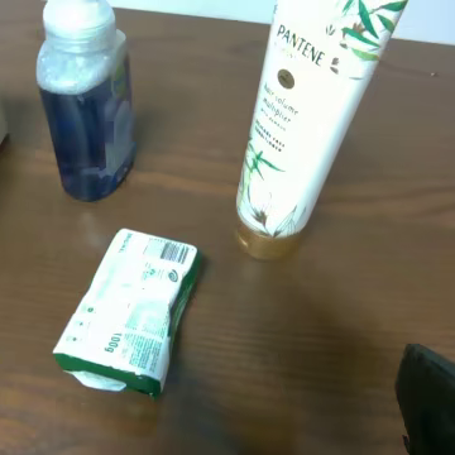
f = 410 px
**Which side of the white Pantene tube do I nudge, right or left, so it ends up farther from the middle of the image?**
Left

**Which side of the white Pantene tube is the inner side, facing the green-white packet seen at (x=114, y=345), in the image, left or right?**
Left

